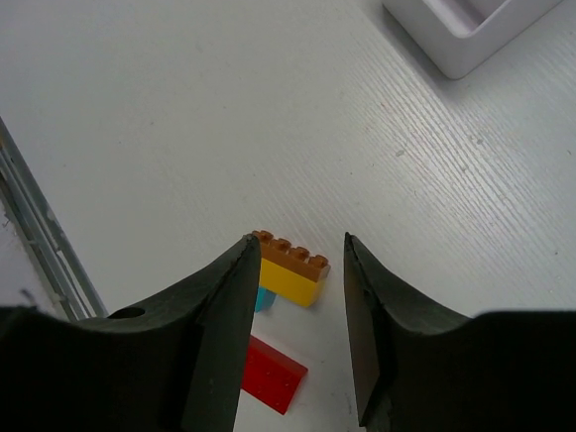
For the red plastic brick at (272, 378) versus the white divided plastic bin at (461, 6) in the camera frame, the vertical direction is down.
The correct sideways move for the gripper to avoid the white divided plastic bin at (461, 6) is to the left.
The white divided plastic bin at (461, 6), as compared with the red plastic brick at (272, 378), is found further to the right in the image.
